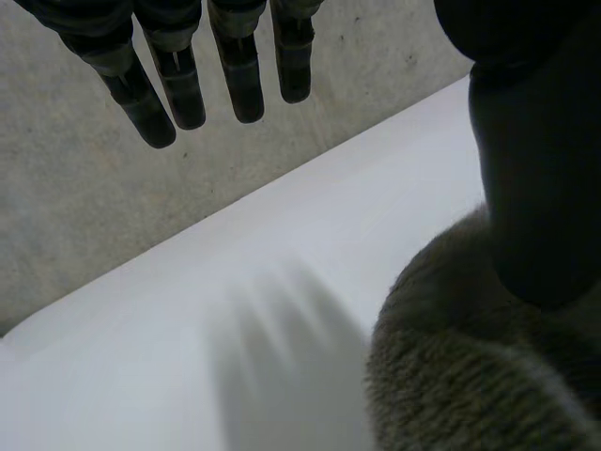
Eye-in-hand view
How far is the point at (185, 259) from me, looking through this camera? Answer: 473 mm
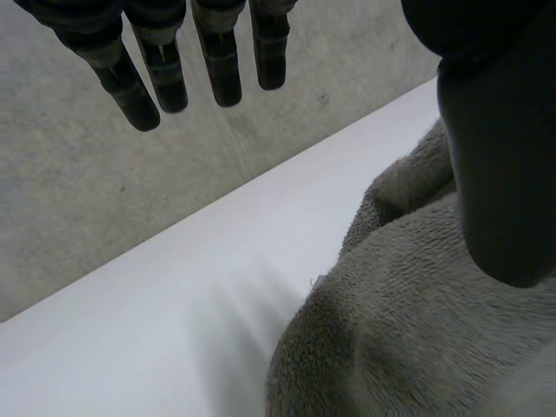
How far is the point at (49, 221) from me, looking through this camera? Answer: 545 mm
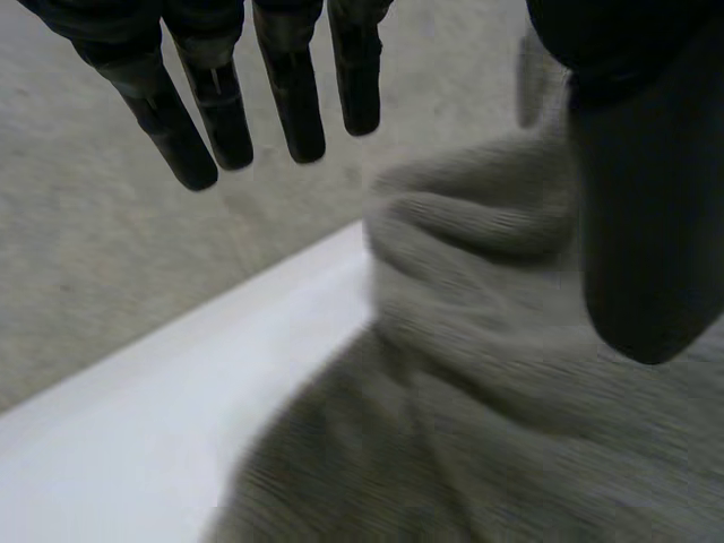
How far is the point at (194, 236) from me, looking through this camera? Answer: 604 mm
